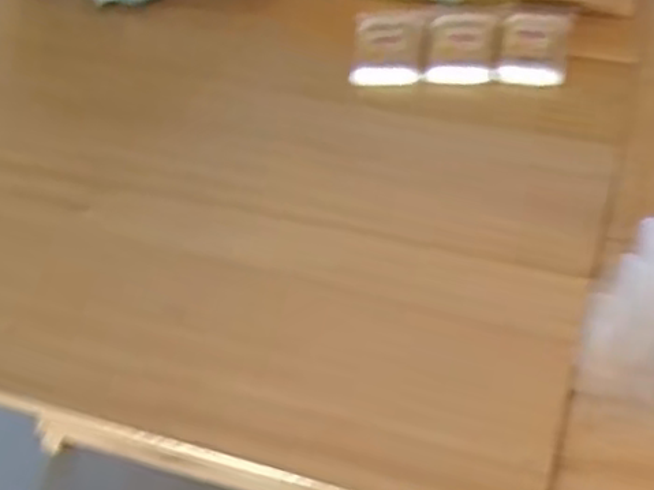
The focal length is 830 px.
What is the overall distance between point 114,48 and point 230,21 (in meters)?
0.108

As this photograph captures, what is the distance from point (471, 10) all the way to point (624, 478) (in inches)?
16.95

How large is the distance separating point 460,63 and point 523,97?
62 millimetres

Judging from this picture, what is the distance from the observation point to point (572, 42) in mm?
696

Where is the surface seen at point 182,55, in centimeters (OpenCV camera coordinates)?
(-12.7, -17.0, 75.8)

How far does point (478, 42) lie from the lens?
2.313 ft

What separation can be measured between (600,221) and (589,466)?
189 mm

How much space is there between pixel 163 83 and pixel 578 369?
1.389ft

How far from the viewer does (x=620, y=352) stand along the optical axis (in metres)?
0.528

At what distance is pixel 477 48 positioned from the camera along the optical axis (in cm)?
70.1

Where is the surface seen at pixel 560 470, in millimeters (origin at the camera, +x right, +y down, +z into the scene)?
(145, 140, 506)

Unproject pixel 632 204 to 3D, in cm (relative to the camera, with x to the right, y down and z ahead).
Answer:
(23.2, -3.1, 60.7)

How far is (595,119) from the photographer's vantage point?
25.67 inches

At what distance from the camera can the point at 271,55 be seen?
2.462ft

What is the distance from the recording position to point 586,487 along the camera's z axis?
1.636 feet

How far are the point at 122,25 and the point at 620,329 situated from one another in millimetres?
532

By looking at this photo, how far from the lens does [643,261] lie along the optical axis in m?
0.546

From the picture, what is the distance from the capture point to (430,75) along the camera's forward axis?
2.303 feet
